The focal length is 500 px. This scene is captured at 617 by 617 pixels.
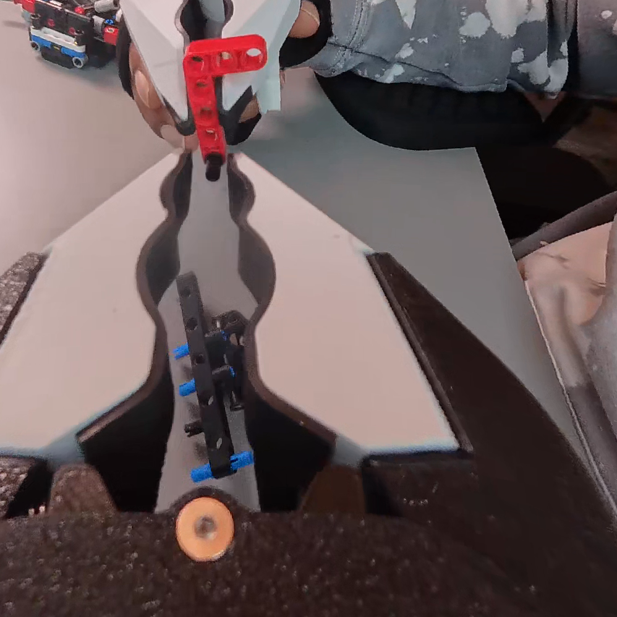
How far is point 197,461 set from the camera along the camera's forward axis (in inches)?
8.11

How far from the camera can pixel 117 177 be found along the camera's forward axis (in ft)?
0.849

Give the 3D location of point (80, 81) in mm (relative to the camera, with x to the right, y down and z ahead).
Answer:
(-151, -151, 287)

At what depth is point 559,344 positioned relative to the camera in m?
0.294

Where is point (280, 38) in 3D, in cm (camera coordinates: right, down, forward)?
(-0.9, -9.2, 15.5)

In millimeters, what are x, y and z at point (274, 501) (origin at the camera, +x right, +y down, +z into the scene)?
(-16, 69, 208)

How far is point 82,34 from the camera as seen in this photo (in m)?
0.270

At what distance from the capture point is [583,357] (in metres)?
0.284

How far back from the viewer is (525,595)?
0.058 metres

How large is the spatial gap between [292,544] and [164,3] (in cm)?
16.2

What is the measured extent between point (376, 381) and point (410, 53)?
1.056ft

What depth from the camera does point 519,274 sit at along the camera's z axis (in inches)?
12.67

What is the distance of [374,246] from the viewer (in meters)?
0.296

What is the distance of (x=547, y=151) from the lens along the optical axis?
0.514 m
